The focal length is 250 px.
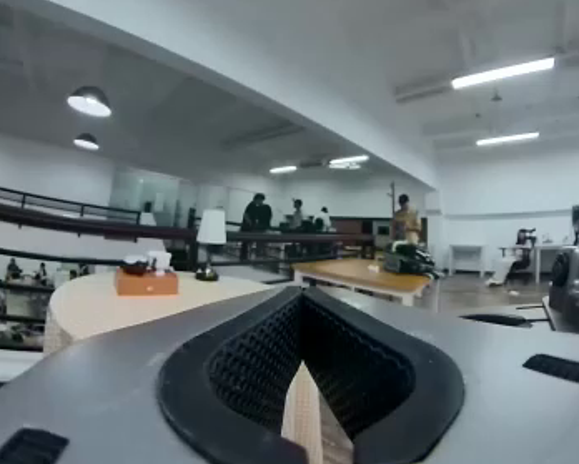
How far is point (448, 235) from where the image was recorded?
546.7 centimetres

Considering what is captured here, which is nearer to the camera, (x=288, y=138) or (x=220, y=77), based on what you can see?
(x=220, y=77)

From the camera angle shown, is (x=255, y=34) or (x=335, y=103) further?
(x=335, y=103)

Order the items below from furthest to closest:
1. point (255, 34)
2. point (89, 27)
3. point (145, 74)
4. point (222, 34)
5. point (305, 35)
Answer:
point (145, 74), point (305, 35), point (255, 34), point (222, 34), point (89, 27)

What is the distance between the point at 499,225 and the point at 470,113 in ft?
8.434

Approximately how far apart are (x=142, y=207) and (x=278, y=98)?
5.110m

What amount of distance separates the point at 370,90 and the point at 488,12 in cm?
190.6

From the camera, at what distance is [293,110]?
6.663 ft

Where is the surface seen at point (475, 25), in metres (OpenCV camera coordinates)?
(2.355, -2.401, 1.958)

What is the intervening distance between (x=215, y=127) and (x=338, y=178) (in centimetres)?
347.7

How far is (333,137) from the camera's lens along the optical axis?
261.1 cm

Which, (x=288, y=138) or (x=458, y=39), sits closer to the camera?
(x=458, y=39)

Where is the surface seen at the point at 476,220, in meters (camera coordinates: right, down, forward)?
(4.269, -0.066, 5.017)

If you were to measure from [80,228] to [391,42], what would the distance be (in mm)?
3792

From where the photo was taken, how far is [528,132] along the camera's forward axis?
12.466 ft

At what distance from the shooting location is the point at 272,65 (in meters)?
1.830

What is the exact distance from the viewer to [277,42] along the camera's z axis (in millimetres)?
1857

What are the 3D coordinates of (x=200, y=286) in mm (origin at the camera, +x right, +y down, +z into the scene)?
(-411, 266, 1170)

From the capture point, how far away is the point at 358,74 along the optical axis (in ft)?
9.529

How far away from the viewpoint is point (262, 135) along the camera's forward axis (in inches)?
218.10

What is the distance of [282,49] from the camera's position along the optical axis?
190.4 centimetres

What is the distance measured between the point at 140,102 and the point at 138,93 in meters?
0.345

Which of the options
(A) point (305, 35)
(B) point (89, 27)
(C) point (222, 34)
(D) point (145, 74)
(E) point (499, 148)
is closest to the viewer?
(B) point (89, 27)
